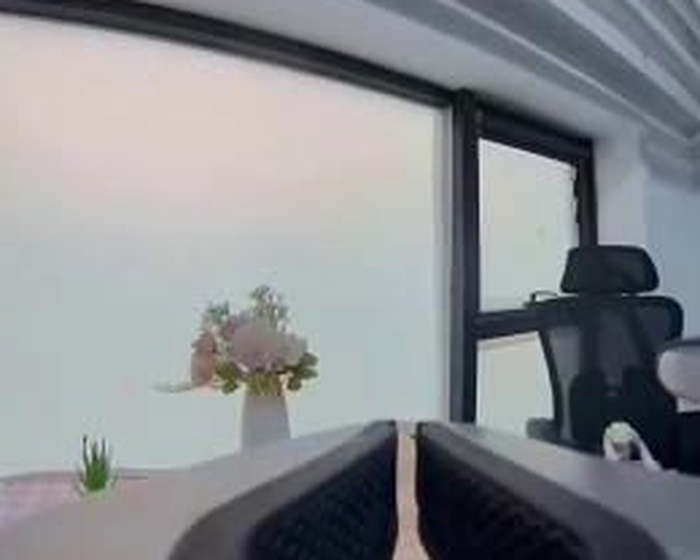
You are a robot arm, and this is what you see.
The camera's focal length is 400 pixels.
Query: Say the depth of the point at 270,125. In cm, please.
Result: 117.7
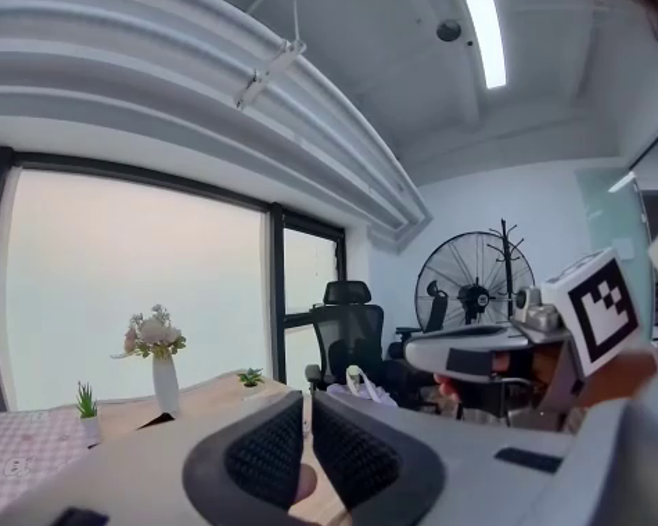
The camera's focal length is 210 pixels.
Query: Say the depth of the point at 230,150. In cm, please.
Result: 101.1
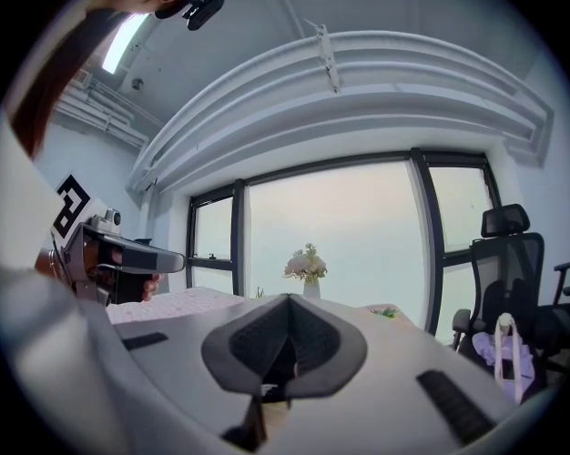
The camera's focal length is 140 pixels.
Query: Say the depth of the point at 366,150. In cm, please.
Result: 94.1
